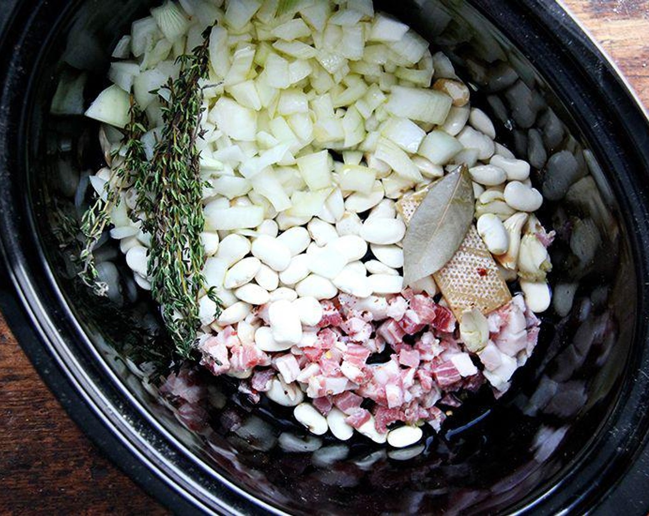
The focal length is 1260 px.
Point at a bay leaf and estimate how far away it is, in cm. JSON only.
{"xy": [438, 225], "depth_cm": 61.7}
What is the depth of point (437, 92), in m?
0.621
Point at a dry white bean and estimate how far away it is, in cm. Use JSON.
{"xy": [383, 231], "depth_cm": 62.5}
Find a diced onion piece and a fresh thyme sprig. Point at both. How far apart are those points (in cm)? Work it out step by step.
Diced onion piece: at (419, 104), depth: about 61.8 cm
Fresh thyme sprig: at (176, 202), depth: about 58.1 cm
Difference in the image plane: about 12.5 cm
Depth difference = 61.8 - 58.1 = 3.7 cm
Distance = sqrt(difference in the image plane^2 + depth difference^2) = sqrt(12.5^2 + 3.7^2) = 13.0 cm
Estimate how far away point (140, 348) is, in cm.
61.6
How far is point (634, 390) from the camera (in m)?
0.555
